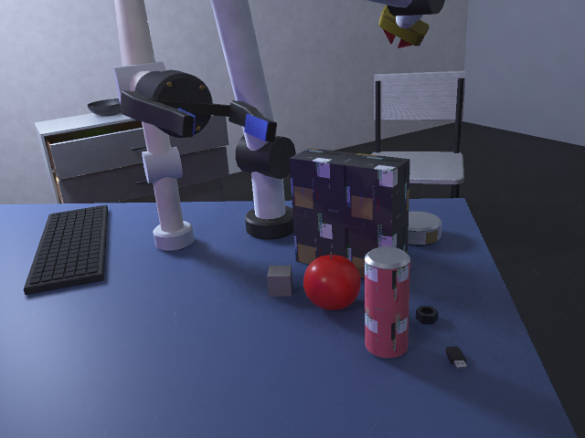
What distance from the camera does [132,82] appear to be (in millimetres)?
639

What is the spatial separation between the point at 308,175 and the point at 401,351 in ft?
1.02

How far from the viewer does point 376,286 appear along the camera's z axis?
2.069 ft

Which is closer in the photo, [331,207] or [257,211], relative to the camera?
[331,207]

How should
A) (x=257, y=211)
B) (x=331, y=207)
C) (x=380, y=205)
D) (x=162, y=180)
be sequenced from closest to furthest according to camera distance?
(x=380, y=205) < (x=331, y=207) < (x=162, y=180) < (x=257, y=211)

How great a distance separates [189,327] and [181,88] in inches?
14.53

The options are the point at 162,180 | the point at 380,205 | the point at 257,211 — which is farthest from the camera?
the point at 257,211

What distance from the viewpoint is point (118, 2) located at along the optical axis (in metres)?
0.76

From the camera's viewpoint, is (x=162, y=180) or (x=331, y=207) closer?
(x=331, y=207)

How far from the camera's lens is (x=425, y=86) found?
2577 mm

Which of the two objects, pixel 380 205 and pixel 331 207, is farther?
pixel 331 207

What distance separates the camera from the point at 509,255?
2619 millimetres

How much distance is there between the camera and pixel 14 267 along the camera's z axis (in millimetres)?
963

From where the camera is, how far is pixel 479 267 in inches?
34.23

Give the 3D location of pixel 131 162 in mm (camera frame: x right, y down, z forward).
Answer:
(-675, -236, 2181)

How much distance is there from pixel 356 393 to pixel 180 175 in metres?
0.52

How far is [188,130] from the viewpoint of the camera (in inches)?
16.30

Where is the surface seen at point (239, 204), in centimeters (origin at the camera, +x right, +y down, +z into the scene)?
(-11.9, -3.2, 119.2)

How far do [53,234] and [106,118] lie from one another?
142.6cm

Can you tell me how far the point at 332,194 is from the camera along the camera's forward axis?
0.83m

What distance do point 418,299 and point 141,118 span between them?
0.50 m

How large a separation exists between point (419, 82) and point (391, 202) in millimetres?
1963

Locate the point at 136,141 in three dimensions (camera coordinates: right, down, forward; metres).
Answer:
(-0.647, -0.321, 2.166)
